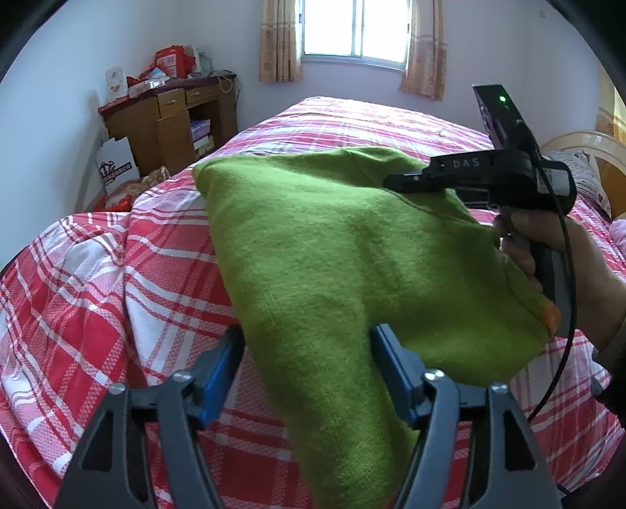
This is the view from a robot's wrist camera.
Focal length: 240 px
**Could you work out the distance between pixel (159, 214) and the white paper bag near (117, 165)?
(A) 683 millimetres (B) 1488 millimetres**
(B)

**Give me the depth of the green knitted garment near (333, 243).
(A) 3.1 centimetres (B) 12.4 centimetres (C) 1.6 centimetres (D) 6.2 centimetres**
(B)

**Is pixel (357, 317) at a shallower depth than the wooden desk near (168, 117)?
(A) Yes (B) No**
(A)

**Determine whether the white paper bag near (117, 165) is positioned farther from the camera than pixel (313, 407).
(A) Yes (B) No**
(A)

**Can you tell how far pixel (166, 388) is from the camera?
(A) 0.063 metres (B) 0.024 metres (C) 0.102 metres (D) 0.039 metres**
(A)

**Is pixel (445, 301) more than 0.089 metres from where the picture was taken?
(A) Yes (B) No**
(A)

